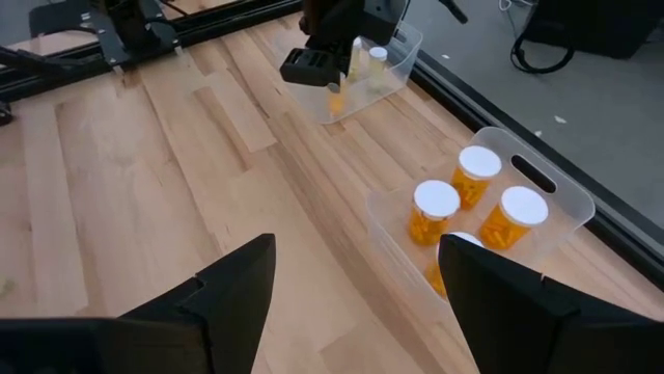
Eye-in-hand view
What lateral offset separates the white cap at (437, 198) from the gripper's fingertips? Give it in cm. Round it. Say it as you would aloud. ten centimetres right
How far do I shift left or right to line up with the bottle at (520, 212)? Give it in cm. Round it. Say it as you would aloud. eighteen centimetres right
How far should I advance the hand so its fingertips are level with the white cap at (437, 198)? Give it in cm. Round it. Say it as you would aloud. twenty-two centimetres
